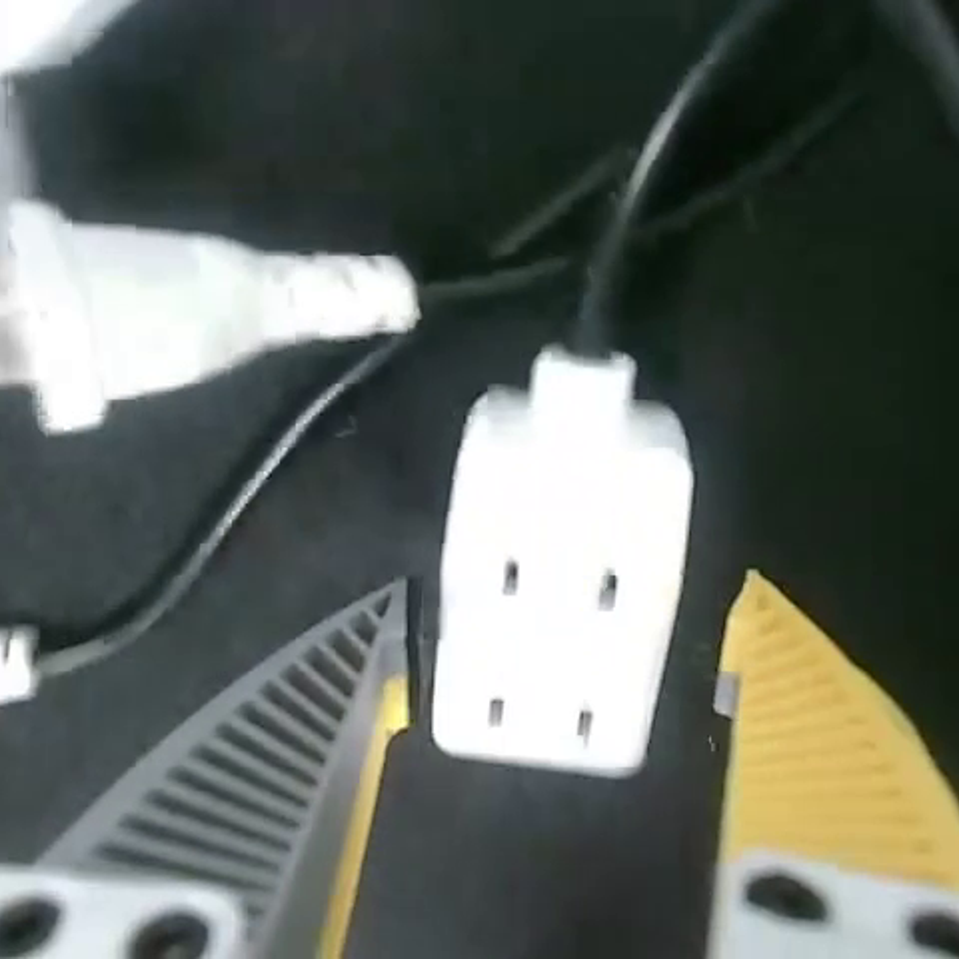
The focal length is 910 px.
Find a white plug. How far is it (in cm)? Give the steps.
Pixel: (564, 544)
Opposite edges: (444, 545), (682, 574)
Apparent size = √((682 − 444)² + (574 − 545)²) = 240 px
True size ≈ 2.8 cm
Distance from the camera = focal length × true size ÷ apparent size = 910 × 2.8 ÷ 240 = 10.6 cm
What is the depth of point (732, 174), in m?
0.11
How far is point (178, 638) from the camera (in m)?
0.14
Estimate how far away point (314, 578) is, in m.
0.14
